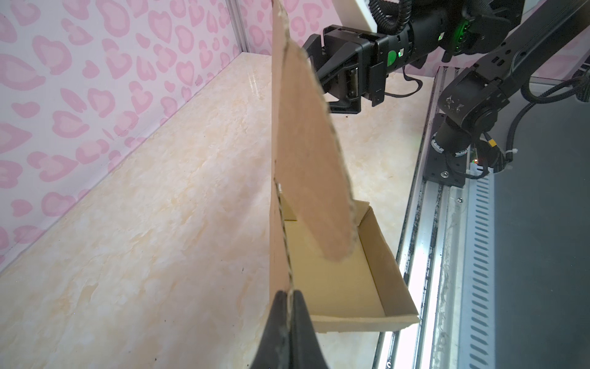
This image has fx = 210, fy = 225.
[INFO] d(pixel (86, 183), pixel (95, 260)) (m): 0.239
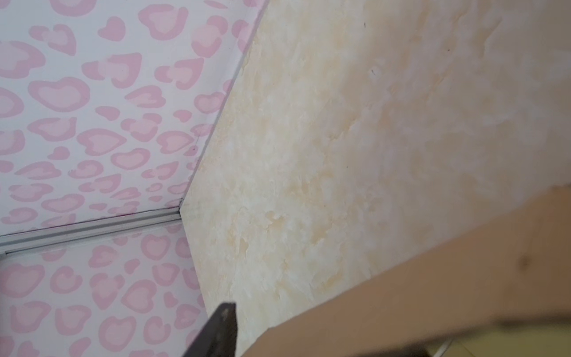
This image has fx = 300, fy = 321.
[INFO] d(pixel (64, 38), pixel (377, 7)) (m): 0.403
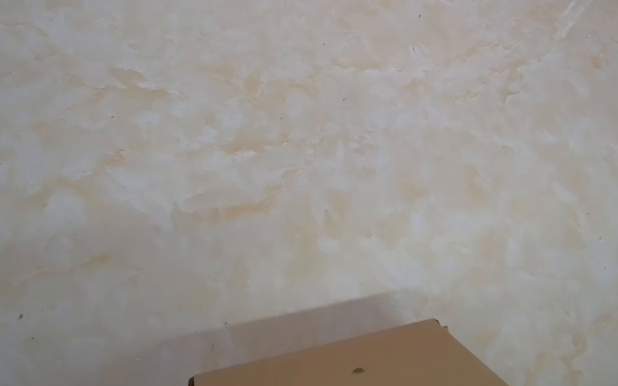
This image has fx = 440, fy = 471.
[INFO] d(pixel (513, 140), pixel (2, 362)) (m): 0.421
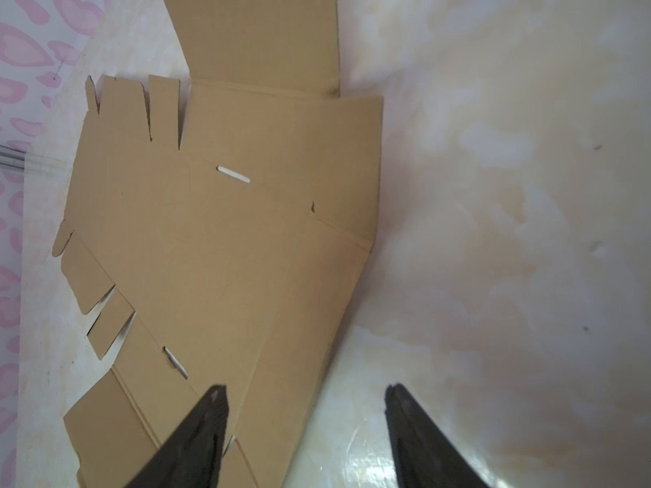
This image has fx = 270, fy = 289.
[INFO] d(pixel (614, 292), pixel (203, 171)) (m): 0.233
